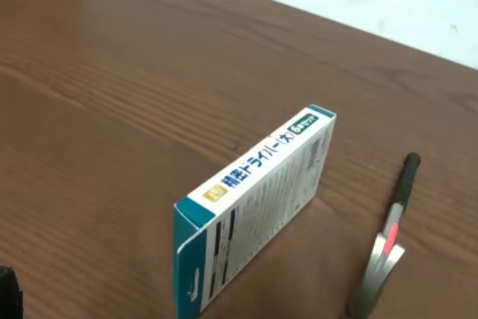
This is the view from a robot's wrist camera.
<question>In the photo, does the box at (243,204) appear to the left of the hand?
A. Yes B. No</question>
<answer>A. Yes</answer>
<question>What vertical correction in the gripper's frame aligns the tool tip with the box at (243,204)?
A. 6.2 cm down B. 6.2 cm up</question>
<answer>A. 6.2 cm down</answer>
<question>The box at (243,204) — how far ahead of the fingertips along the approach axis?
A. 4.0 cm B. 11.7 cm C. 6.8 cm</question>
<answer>B. 11.7 cm</answer>
